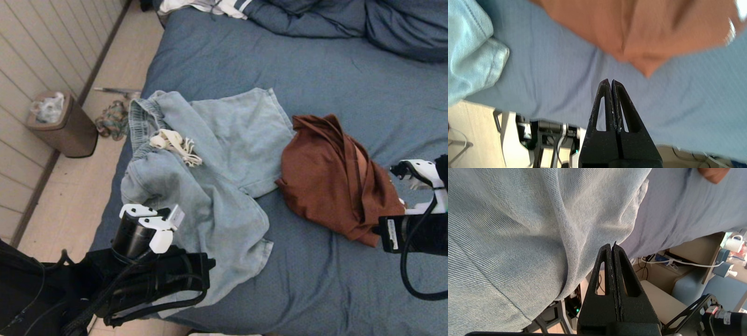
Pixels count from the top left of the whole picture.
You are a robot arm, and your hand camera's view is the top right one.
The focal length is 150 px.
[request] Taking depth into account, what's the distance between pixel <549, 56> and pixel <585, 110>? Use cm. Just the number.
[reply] 11.9
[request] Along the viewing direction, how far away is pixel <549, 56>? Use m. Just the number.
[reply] 0.238
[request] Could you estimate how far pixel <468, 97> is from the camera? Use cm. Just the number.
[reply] 28.9
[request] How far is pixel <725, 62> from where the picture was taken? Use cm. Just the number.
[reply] 21.4
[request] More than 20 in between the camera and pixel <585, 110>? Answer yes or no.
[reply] no
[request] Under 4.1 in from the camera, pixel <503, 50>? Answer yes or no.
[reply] no
